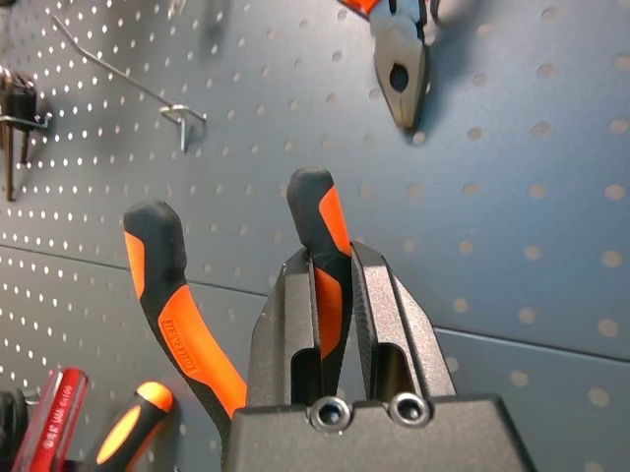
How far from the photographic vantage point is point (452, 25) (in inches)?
6.77

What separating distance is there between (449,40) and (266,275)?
14.4cm

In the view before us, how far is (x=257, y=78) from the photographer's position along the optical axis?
0.230 meters

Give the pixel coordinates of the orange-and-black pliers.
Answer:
(172, 305)

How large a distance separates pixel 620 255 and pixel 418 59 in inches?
4.19

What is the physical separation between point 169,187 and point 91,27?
0.196 m

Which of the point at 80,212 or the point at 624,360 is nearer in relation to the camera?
the point at 624,360

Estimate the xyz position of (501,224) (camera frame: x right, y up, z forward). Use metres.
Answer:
(0.076, 0.004, 0.153)

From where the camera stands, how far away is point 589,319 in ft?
0.443

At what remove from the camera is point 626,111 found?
0.136 meters

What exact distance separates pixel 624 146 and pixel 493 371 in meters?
0.094

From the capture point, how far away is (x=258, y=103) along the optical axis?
227mm

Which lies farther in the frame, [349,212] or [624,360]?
[349,212]

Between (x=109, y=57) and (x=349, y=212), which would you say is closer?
(x=349, y=212)

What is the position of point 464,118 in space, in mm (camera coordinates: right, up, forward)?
(66, 50, 165)

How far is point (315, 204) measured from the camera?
110 mm

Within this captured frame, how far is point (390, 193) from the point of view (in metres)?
0.179

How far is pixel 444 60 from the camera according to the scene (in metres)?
0.172
